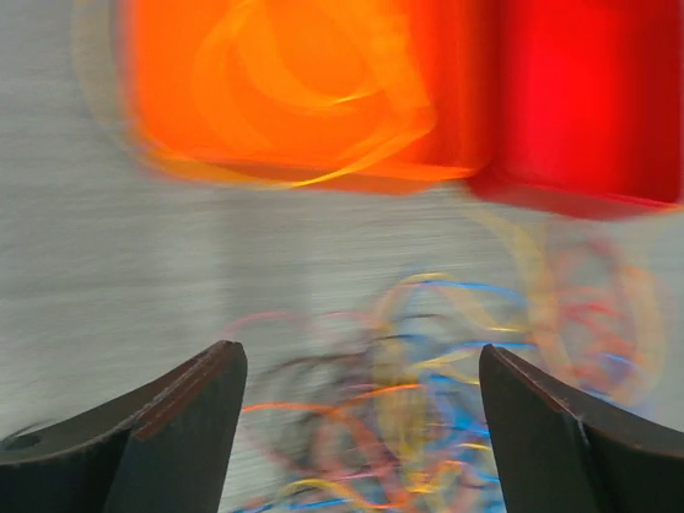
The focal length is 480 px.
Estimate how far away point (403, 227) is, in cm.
32.7
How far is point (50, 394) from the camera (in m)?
0.237
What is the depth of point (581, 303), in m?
0.398
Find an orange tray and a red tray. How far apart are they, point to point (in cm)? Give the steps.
Orange tray: at (285, 92), depth ~ 29.0 cm
Red tray: at (587, 122), depth ~ 40.5 cm
Difference across the image ~ 23.6 cm
Depth difference = 40.5 - 29.0 = 11.5 cm
Straight-line distance = sqrt(difference across the image**2 + depth difference**2) = sqrt(23.6**2 + 11.5**2) = 26.3 cm
